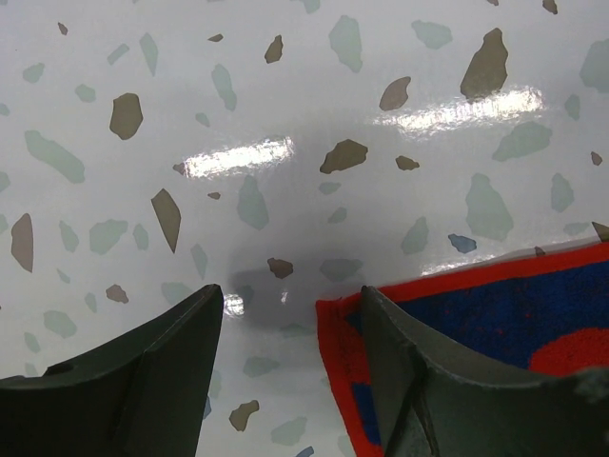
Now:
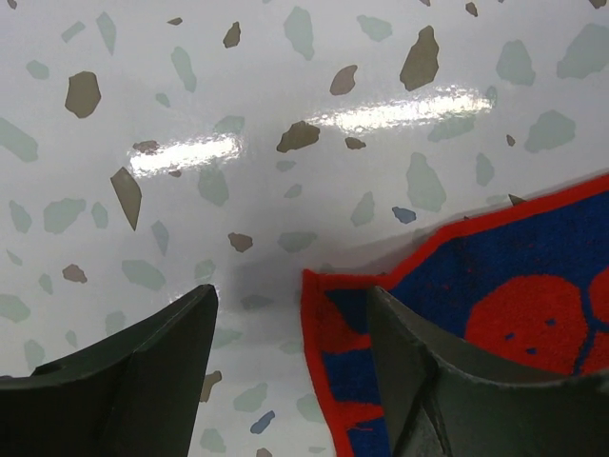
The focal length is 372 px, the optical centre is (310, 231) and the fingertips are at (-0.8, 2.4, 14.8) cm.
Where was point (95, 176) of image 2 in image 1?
[137, 198]
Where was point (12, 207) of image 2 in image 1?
[62, 227]
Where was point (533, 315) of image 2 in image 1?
out of view
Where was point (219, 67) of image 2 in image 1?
[260, 83]
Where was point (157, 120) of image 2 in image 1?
[197, 140]
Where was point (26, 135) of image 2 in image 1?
[74, 157]
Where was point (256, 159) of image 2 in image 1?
[298, 181]
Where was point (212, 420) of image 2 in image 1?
[248, 450]
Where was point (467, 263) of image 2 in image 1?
[526, 307]
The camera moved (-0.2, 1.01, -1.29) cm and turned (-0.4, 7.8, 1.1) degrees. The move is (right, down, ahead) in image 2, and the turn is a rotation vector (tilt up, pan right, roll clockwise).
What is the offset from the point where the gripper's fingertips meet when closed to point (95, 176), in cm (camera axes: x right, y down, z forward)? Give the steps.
Match in image 1: (137, 198)
Lens distortion: small
Without the rotation = (137, 198) rotated by (0.4, -7.8, -1.1) degrees = (70, 197)
Parallax in x = 70 - 95 = -25 px
Pixels from centre = 70 - 310 = -240 px
Depth = (focal length * move right - pixels from centre * move ahead) / parallax = (372 * (-0.2) - (-240) * (-1.29)) / (-25) = (-74.4 - 309.6) / (-25) = -384 / (-25) = 15.4 cm
Right of the camera = (x - centre x) * depth / focal length = (95 - 310) * 15.4 / 372 = -8.9 cm
Down from the camera = (y - centre y) * depth / focal length = (176 - 231) * 15.4 / 372 = -2.3 cm
From the fingertips = (right, down, depth) - fingertips = (-8.9, -2.3, 15.4) - (-0.8, 2.4, 14.8) = (-8.1, -4.7, 0.6) cm
Between the fingers? no
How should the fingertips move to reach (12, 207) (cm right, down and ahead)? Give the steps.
Match in image 1: (62, 227)
Lens distortion: small
Without the rotation = (62, 227) rotated by (0.4, -7.8, -1.1) degrees = (-19, 230)
Parallax in x = -19 - 12 = -31 px
Pixels from centre = -19 - 310 = -329 px
Depth = (focal length * move right - pixels from centre * move ahead) / parallax = (372 * (-0.2) - (-329) * (-1.29)) / (-31) = (-74.4 - 424.41) / (-31) = -498.81 / (-31) = 16.1 cm
Right of the camera ~ -13.1 cm
Down from the camera ~ -1.1 cm
From the fingertips = (right, down, depth) - fingertips = (-13.1, -1.1, 16.1) - (-0.8, 2.4, 14.8) = (-12.3, -3.5, 1.3) cm
Between the fingers? no
